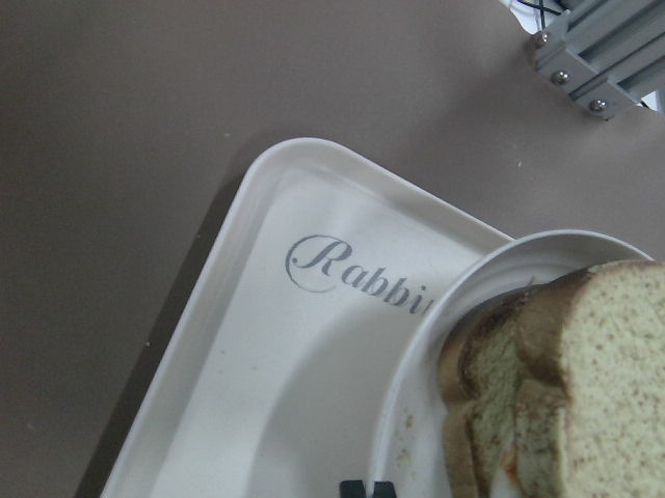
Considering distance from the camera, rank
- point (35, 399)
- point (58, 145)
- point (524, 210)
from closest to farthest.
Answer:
point (35, 399) < point (58, 145) < point (524, 210)

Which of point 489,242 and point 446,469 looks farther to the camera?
point 489,242

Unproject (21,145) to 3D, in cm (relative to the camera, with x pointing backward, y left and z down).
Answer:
(-17.2, 11.1, -3.8)

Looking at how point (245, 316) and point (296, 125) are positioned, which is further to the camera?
point (296, 125)

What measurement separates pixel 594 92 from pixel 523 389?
227mm

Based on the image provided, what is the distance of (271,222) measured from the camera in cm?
20.1

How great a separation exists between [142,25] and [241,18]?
45mm

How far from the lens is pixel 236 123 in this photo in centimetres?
20.8

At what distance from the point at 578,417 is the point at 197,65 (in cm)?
19.2

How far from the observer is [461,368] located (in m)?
0.171

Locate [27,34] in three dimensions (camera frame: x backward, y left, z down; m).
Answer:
(-0.182, 0.116, -0.083)

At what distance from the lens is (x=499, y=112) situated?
0.277 m

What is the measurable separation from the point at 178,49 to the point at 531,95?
0.673 feet

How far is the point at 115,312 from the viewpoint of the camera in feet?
0.558

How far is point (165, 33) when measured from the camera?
0.206 metres

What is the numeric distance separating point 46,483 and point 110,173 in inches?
4.21

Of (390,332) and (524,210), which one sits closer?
(390,332)

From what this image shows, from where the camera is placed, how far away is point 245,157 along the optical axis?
20.6 centimetres

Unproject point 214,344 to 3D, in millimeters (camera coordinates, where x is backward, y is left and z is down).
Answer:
(-180, 44, 35)

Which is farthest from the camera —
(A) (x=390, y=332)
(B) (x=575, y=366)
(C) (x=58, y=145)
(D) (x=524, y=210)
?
(D) (x=524, y=210)

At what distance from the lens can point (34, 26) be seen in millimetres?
184

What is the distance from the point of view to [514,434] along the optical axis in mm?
143
